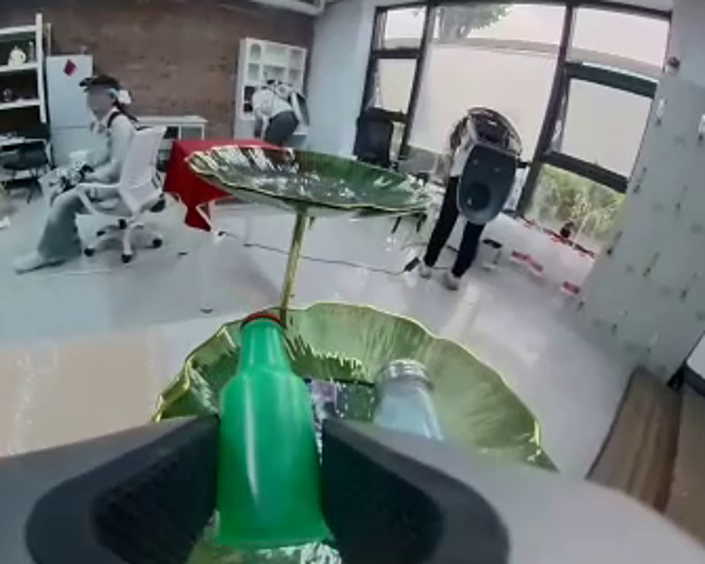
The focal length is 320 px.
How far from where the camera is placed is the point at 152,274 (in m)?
1.733

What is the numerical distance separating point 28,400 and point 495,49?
4.149m

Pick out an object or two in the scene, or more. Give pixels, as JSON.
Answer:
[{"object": "bottle", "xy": [262, 440]}]

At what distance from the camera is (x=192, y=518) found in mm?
74

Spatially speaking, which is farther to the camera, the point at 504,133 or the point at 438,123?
the point at 438,123

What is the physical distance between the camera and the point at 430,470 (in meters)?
0.074

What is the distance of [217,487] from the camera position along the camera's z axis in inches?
3.51

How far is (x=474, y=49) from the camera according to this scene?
3.044m

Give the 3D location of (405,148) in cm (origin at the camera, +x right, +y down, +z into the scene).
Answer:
(73.2, -172.8, 405.1)

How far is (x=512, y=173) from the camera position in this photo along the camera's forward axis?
1.774 meters

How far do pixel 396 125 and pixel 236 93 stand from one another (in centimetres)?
238.5

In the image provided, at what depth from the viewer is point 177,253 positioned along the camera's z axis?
2.008 meters

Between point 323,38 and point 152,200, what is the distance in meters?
4.174

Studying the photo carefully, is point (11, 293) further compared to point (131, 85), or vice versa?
point (131, 85)

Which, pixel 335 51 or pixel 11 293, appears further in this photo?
pixel 335 51

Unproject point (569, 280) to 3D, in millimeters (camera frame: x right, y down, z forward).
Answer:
(1794, 4, 2513)

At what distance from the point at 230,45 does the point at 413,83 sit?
8.583 feet

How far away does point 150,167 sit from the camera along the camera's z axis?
67.94 inches
